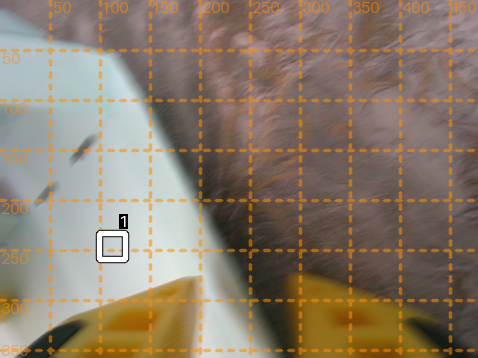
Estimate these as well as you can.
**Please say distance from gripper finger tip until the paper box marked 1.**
0.080 meters

